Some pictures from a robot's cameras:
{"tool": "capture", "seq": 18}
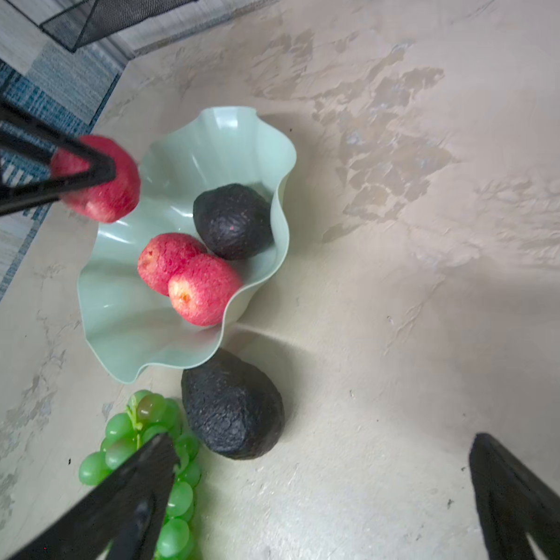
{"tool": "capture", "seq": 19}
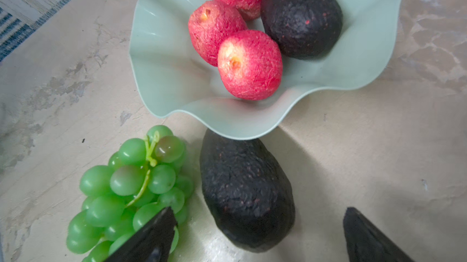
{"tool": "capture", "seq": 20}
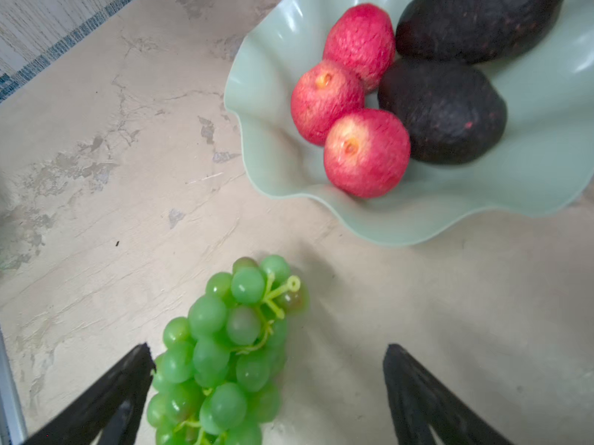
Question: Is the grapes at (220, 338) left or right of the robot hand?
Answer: left

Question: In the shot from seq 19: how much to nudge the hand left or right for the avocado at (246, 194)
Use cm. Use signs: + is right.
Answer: -0.6

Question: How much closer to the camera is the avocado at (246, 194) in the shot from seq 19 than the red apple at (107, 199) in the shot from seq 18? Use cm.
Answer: 13.2

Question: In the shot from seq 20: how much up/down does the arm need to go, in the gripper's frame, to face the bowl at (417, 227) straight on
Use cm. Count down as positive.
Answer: -2.5

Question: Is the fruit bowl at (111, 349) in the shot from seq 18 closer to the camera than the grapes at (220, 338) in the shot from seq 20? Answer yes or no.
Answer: no

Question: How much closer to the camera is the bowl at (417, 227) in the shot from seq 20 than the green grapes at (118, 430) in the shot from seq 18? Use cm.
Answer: 8.4

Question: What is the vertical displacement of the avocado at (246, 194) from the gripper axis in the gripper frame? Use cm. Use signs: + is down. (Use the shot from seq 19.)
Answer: -0.4

